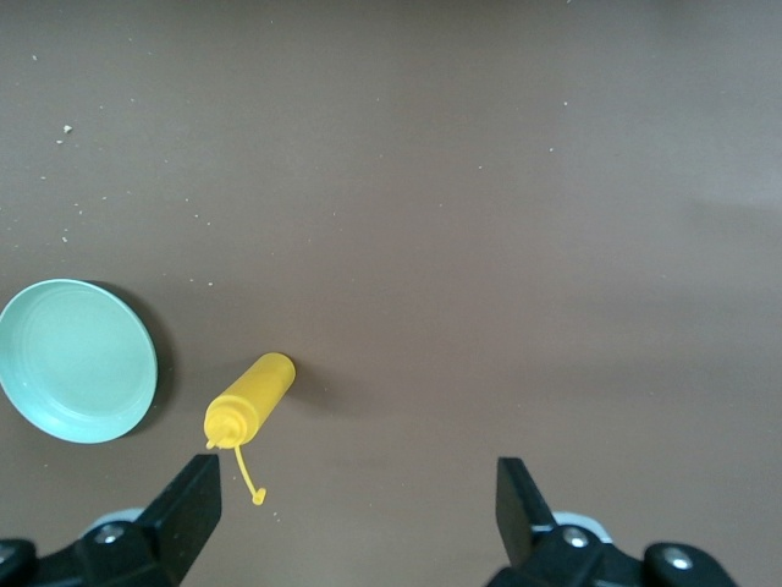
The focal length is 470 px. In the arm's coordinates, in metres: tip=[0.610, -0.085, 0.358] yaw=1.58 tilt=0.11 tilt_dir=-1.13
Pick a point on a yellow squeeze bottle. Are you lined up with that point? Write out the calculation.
Yellow squeeze bottle: at (237, 412)
Spot straight below the gripper: (412, 298)
Error right in the picture ~ -0.145 m
Error up in the picture ~ -0.078 m
Picture right, in the arm's axes = (cos(yaw), sin(yaw)) = (cos(1.58), sin(1.58)) = (-0.009, 1.000)
Picture up, in the arm's axes = (-sin(yaw), cos(yaw)) = (-1.000, -0.009)
Move = error right * picture right + error up * picture up = -0.145 * (-0.009, 1.000) + (-0.078) * (-1.000, -0.009) = (0.079, -0.144) m
Goal = tip + move = (0.610, -0.085) + (0.079, -0.144) = (0.689, -0.229) m
Length of the move = sqrt(0.079**2 + (-0.144)**2) = 0.164 m
Lined up (within 0.02 m)? 0.164 >= 0.02, so no
